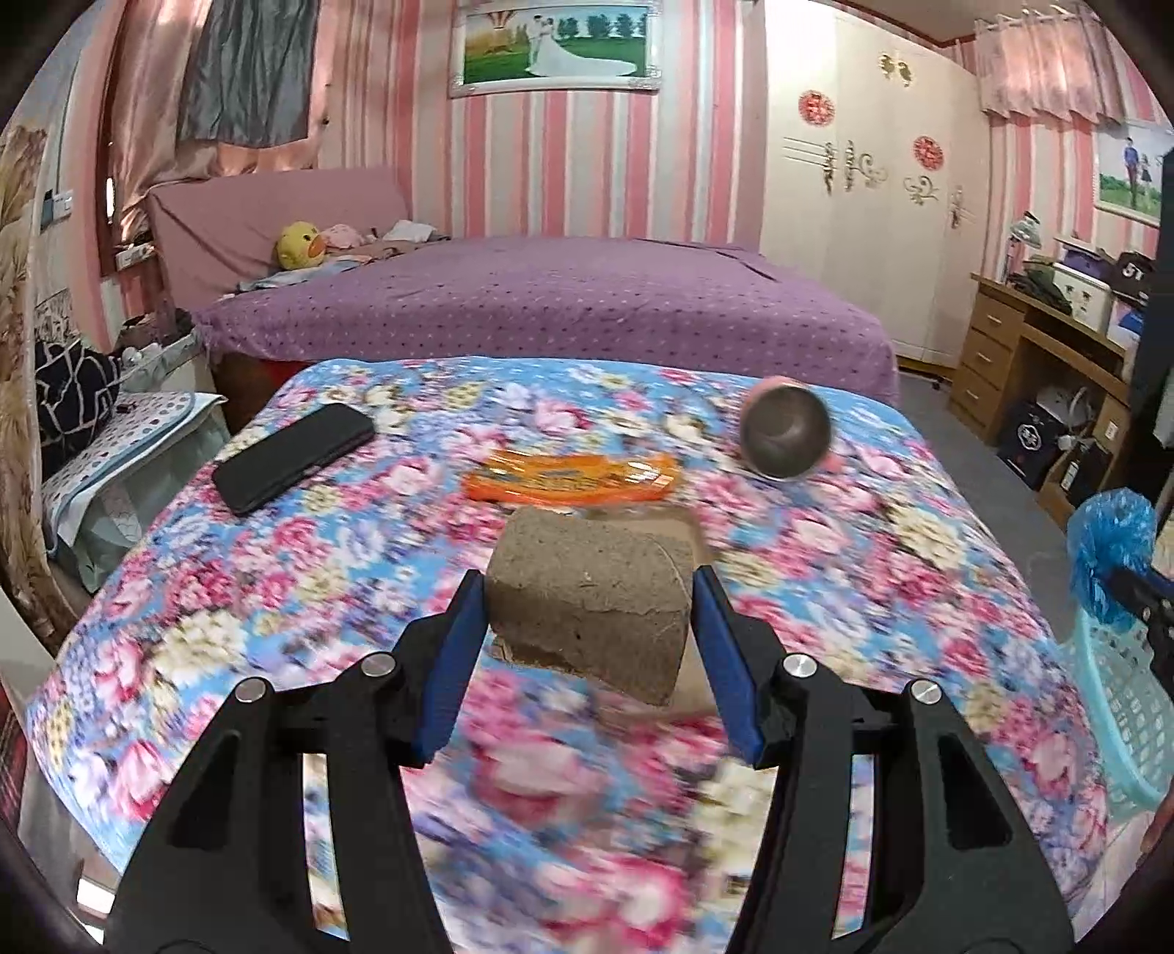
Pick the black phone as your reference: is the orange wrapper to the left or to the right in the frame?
right
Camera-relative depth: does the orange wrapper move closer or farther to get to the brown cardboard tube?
closer
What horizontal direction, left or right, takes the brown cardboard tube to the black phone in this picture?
left
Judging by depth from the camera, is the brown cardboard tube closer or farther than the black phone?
closer
